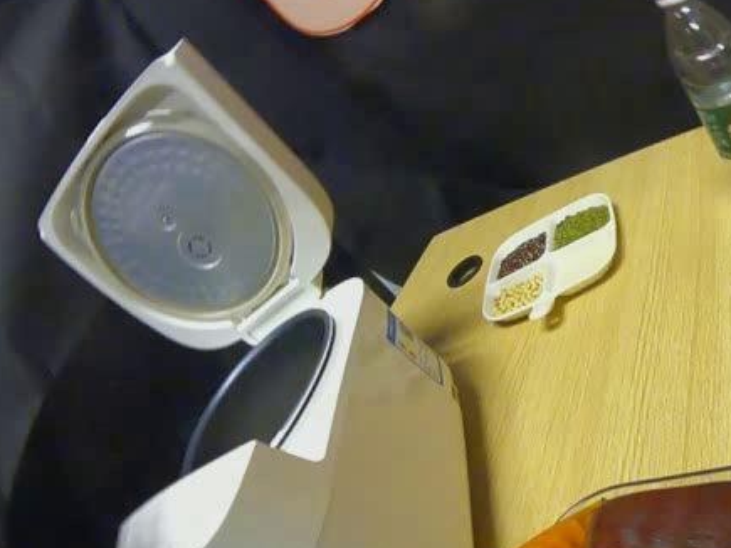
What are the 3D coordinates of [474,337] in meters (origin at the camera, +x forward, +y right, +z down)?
(0.567, 0.115, 0.076)

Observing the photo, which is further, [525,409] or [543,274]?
[543,274]

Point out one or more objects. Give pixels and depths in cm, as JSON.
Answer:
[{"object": "wooden spoon", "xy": [683, 542], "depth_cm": 6.5}, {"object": "rice cooker", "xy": [316, 496], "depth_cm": 25.2}]

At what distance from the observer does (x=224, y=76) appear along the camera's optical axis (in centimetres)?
99.9

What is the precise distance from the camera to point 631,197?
21.13 inches

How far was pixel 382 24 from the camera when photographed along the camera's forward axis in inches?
29.06

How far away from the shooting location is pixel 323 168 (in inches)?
42.57

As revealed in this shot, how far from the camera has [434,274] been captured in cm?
78.9

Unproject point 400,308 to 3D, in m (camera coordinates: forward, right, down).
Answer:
(0.800, 0.052, 0.056)

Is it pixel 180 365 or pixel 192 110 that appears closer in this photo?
pixel 192 110

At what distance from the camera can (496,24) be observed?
25.50 inches

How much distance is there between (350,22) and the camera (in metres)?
0.762

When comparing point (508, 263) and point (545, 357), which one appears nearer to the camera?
point (545, 357)

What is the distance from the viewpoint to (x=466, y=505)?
1.087 feet

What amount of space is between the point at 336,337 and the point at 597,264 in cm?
25.6

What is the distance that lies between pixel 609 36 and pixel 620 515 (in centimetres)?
67.7

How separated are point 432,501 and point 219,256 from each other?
330mm

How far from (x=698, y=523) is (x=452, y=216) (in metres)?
0.962
